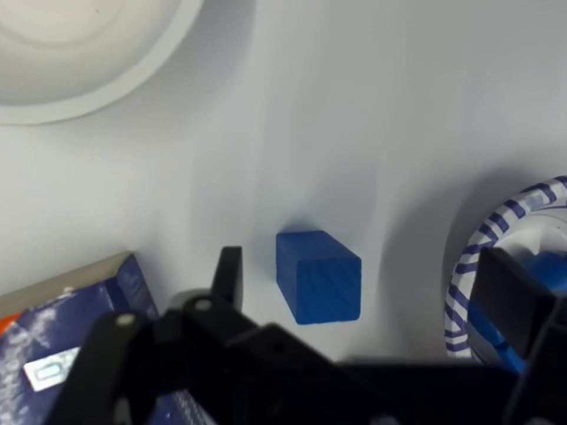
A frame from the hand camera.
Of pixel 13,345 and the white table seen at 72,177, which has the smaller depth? pixel 13,345
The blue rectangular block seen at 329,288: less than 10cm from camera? no
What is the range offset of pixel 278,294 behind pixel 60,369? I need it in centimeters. 5.9
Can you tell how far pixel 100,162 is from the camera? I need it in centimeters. 23.2
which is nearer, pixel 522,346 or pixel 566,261 pixel 522,346
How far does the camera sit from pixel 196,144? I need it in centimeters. 23.9
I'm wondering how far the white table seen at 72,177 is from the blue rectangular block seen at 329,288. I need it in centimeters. 14.8
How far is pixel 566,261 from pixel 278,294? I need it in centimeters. 17.4
